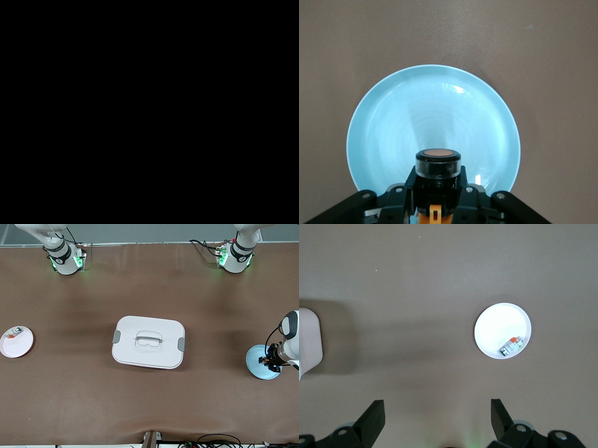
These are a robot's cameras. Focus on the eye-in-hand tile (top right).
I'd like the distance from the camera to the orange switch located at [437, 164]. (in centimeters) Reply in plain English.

About 12.4 cm from the camera.

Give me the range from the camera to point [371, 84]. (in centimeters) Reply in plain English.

Depth: 20.6 cm.

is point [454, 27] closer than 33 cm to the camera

yes

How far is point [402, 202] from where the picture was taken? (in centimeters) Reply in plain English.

That's 10.3 cm.

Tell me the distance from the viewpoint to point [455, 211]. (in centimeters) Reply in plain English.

9.1 cm, roughly.

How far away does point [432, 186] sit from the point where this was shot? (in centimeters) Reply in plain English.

About 12.6 cm.

